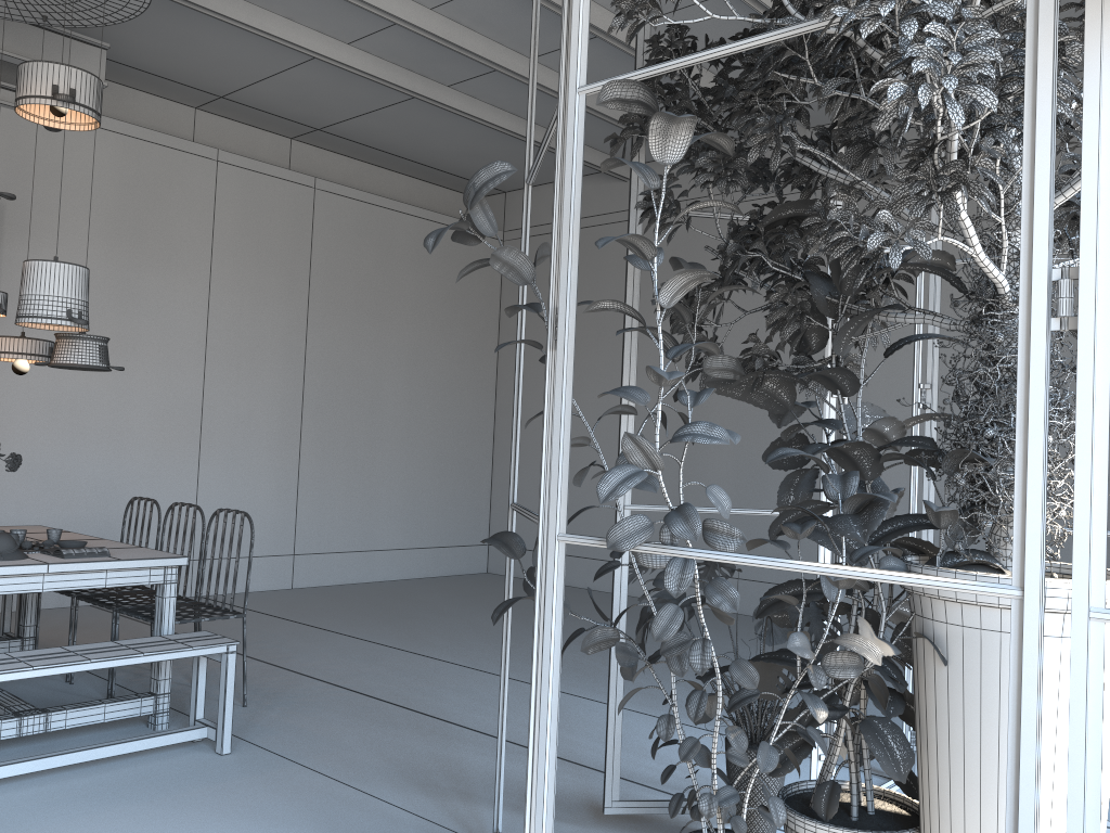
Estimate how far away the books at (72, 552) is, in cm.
432.6
